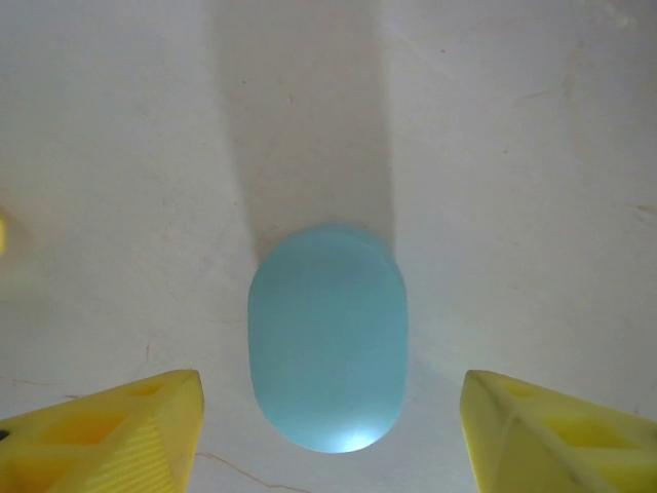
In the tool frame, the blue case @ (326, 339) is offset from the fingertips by 0.1 centimetres to the left, 0.9 centimetres up and 0.7 centimetres forward.
